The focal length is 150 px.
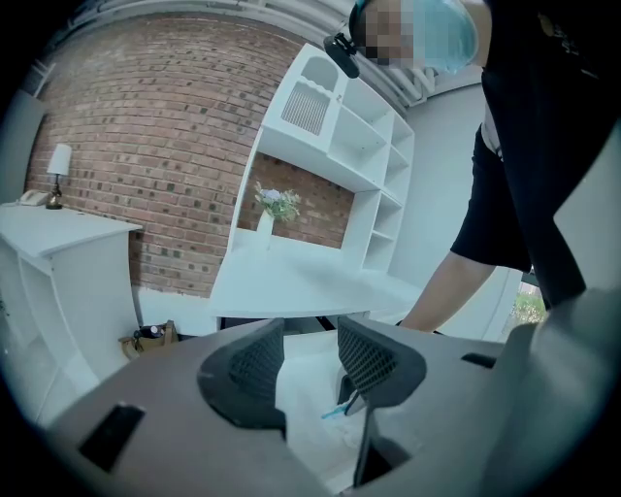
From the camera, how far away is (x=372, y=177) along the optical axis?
2.851 feet

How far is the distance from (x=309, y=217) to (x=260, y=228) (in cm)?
38.1

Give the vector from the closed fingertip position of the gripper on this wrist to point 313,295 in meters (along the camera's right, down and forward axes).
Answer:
(-0.005, 0.074, 0.261)

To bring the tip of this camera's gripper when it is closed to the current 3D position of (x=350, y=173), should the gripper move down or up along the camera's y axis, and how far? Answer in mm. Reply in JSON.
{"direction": "up", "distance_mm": 453}

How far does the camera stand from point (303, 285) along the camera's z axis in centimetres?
41.6

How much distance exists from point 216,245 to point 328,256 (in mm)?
712

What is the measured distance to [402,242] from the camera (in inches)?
49.16

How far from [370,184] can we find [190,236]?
108.5 centimetres

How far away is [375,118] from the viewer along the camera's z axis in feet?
2.87

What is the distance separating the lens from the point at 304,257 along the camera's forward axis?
2.665 feet

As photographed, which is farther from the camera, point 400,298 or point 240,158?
point 240,158

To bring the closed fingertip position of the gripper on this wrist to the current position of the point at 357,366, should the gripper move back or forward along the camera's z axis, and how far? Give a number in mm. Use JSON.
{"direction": "back", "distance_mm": 27}

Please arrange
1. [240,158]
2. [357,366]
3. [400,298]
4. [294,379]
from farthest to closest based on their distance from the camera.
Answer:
[240,158], [400,298], [294,379], [357,366]

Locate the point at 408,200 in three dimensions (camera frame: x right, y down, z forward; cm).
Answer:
(92.4, -45.0, 124.5)

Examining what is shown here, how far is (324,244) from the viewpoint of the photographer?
1085mm

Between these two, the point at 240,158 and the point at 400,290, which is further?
the point at 240,158

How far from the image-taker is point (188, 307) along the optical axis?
659mm

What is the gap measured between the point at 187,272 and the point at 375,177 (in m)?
1.29

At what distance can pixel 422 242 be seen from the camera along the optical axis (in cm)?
107.9

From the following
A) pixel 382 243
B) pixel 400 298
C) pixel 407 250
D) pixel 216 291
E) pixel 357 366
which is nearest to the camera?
pixel 357 366

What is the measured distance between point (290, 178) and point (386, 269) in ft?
3.02

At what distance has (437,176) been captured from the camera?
3.275 feet

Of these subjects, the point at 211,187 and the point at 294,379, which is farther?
the point at 211,187

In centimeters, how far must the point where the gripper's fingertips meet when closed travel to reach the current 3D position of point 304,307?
20.4

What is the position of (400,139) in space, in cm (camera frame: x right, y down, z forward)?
(75.7, -93.3, 99.1)

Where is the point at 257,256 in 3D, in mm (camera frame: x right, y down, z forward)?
(-229, 42, 587)

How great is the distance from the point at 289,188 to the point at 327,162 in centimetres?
30.5
